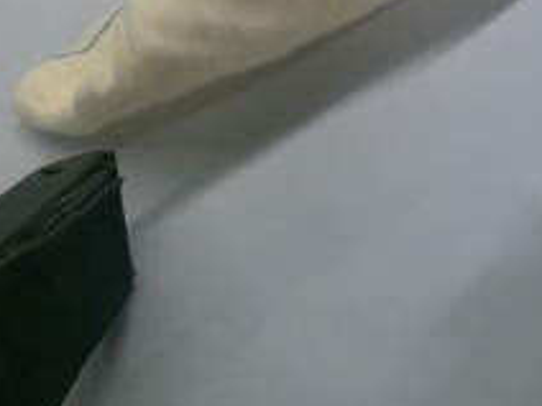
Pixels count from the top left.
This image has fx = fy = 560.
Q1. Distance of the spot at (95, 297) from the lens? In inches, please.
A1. About 3.3 in

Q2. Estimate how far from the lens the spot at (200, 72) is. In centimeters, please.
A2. About 9.5 cm

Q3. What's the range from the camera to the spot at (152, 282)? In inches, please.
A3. About 4.0 in

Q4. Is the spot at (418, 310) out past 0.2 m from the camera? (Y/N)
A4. N

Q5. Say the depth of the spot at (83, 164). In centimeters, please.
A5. About 8.8 cm

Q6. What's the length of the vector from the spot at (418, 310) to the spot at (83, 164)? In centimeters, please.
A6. About 6.0 cm

